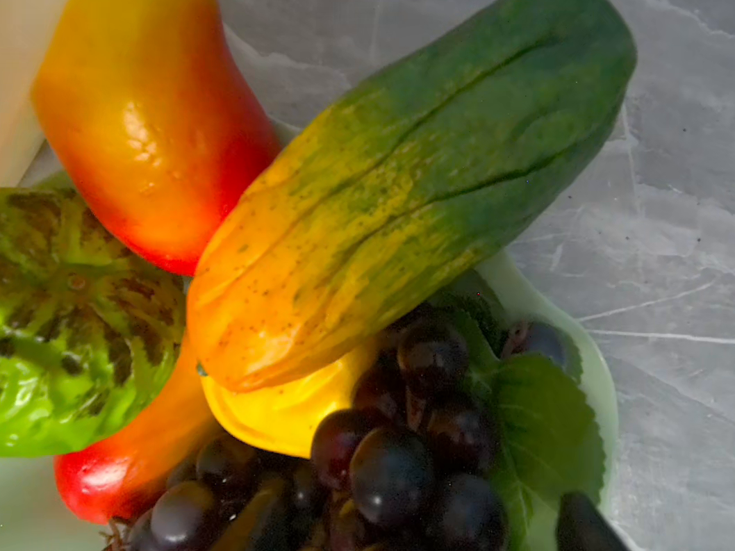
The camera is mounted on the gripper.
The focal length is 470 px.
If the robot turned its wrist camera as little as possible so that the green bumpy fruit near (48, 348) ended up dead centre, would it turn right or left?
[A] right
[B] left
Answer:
B
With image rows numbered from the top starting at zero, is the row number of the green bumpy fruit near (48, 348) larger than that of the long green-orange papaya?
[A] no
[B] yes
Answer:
B
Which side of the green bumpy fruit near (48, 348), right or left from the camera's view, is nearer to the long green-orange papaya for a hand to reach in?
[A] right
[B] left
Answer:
A
